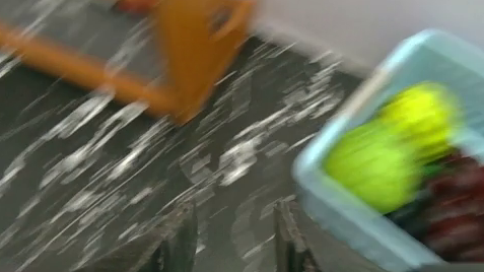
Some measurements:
Query: With the camera held level facing north, which way from centre lies the bumpy lime-green ball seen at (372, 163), west or east?
Result: east
Query: Would pulling the bumpy lime-green ball to the left bring it closer to the centre of the photo?
Result: yes
